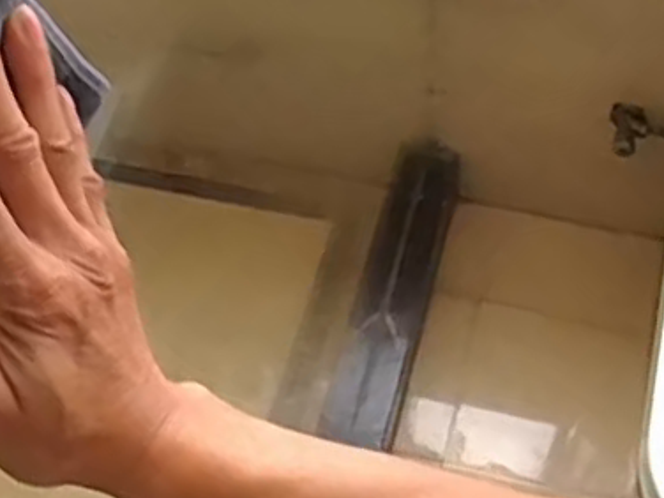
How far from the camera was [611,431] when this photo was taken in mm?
1665

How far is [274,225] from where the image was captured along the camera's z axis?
183.4 centimetres

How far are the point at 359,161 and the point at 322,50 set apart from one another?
267 millimetres

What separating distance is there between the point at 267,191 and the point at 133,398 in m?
1.539

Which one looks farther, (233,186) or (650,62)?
(233,186)

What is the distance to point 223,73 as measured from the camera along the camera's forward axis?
1671 mm

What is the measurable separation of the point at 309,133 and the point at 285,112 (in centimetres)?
6.3

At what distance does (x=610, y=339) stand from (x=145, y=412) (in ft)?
4.564

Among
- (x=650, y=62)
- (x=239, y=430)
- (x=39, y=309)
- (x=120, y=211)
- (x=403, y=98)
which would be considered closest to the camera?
(x=39, y=309)

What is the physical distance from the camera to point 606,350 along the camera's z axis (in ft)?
5.445

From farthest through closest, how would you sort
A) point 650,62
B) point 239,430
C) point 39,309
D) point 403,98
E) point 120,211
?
point 120,211 → point 403,98 → point 650,62 → point 239,430 → point 39,309

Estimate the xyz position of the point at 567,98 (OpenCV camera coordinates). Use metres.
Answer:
(0.354, -0.226, 1.495)

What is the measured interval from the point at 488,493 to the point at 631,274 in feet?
4.393

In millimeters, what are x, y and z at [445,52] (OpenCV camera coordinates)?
(168, -289, 1480)

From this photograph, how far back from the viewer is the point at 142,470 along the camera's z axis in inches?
14.75

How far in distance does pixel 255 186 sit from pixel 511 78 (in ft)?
1.966

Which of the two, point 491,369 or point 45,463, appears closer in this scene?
point 45,463

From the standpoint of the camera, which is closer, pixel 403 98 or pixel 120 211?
pixel 403 98

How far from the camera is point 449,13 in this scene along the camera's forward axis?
4.626ft

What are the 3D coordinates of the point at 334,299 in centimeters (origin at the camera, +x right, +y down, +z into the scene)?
(0.5, 8.5, 168.2)

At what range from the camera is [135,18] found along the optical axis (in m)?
1.613

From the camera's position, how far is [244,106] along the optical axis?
1.737 meters

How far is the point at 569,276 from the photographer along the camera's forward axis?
66.32 inches
